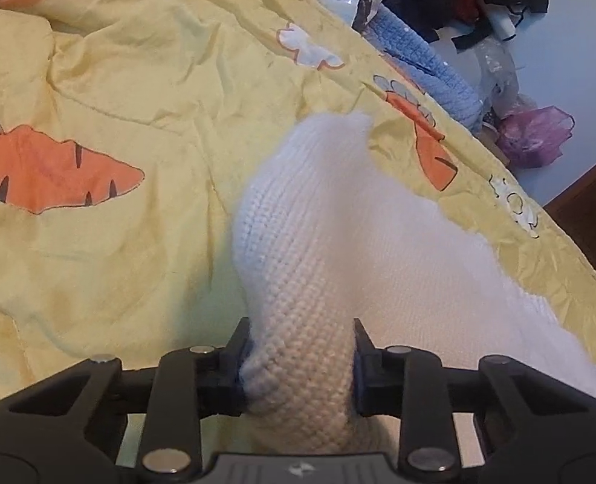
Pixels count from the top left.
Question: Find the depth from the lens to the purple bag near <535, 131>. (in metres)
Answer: 1.714 metres

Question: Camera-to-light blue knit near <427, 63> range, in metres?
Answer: 0.703 metres

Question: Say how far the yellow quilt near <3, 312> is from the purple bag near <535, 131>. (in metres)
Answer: 2.004 metres

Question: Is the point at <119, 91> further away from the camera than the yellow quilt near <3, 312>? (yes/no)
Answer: yes

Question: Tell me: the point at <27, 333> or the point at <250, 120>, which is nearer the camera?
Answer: the point at <27, 333>

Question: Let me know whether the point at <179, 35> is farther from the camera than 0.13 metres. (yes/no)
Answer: yes

